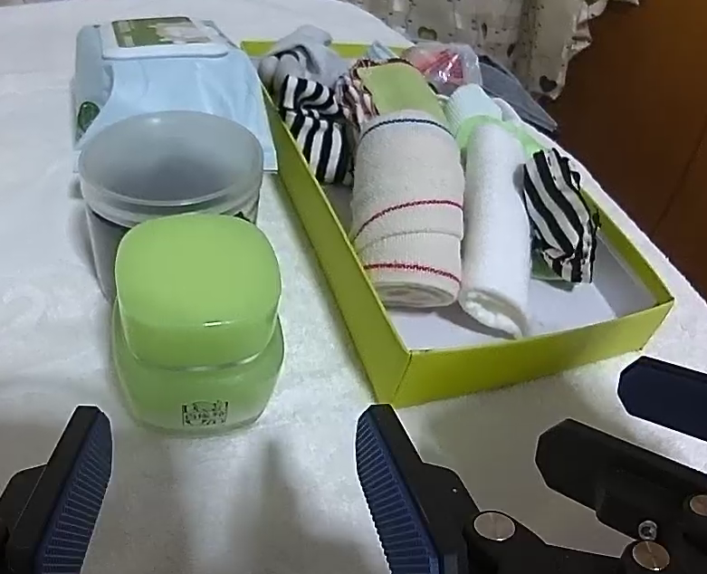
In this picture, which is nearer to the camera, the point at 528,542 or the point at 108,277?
the point at 528,542

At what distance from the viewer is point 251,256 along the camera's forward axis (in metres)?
0.160

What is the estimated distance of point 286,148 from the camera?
0.269m

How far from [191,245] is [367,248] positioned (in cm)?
7.5

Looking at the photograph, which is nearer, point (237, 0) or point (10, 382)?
point (10, 382)

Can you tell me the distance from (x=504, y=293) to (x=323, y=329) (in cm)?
7.5

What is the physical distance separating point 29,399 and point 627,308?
0.272 meters

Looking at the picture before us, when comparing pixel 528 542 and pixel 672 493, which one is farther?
pixel 672 493

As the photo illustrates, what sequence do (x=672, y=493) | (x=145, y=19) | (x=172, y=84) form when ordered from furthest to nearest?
(x=145, y=19) > (x=172, y=84) > (x=672, y=493)

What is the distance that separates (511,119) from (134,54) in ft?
0.656

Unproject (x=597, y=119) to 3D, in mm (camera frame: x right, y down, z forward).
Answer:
(516, -330, 1035)

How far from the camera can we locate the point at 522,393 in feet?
0.724

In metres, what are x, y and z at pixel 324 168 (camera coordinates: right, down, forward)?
(-0.014, -0.061, 0.284)

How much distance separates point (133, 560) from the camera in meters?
0.141

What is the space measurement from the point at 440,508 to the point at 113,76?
224 mm

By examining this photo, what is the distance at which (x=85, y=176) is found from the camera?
175 mm

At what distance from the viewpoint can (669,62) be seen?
2.823 ft

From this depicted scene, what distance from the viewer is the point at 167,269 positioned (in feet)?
0.489

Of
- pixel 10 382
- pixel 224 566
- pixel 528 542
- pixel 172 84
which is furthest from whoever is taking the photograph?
pixel 172 84

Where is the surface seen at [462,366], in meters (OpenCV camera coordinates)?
(0.039, 0.028, 0.196)

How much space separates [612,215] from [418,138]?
0.203 meters

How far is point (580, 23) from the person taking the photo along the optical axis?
3.098 ft

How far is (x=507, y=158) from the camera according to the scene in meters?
0.251
